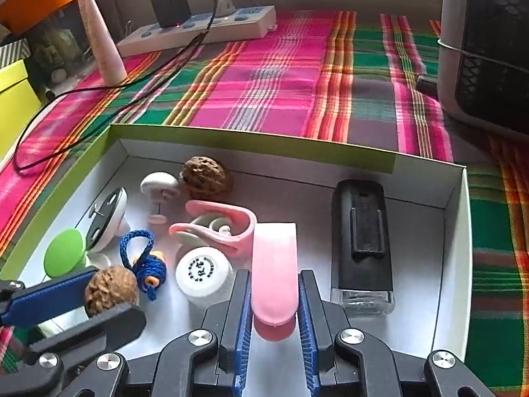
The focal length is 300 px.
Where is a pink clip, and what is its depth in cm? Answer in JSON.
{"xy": [274, 263], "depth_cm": 11.4}
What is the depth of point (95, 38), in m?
0.288
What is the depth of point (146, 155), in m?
0.218
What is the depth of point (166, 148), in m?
0.202
